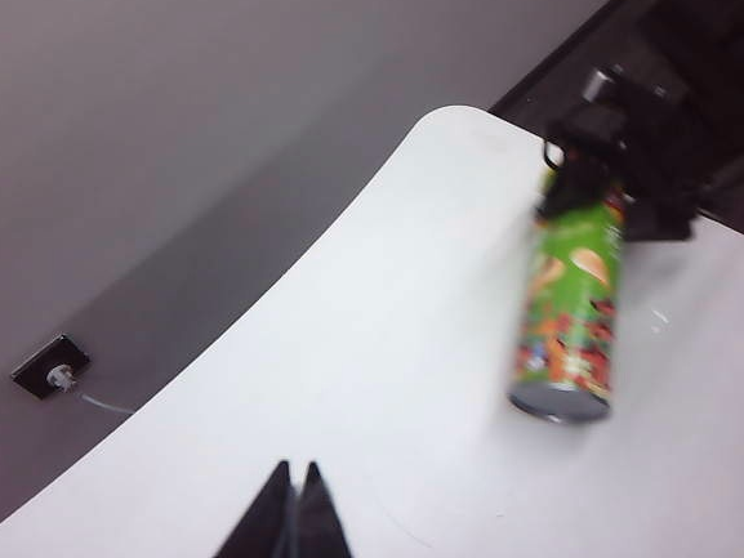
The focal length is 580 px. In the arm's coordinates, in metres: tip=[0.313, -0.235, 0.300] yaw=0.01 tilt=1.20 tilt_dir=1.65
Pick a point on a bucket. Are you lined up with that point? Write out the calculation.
Bucket: pixel (567, 313)
Spot straight below the gripper: below the image
Offset right in the image ≈ 0.116 m
Offset up in the image ≈ 0.198 m
Image right, in the arm's axes = (cos(yaw), sin(yaw)) = (cos(0.01), sin(0.01)) = (1.000, 0.010)
Image up, in the arm's axes = (-sin(yaw), cos(yaw)) = (-0.010, 1.000)
Move = offset right · image right + offset up · image up = 0.116 · (1.000, 0.010) + 0.198 · (-0.010, 1.000) = (0.114, 0.199) m
Goal = tip + move = (0.313, -0.235) + (0.114, 0.199) = (0.427, -0.036) m
Length of the move = √(0.114² + 0.199²) = 0.229 m
Lined up (within 0.02 m)? 0.229 ≥ 0.02, so no
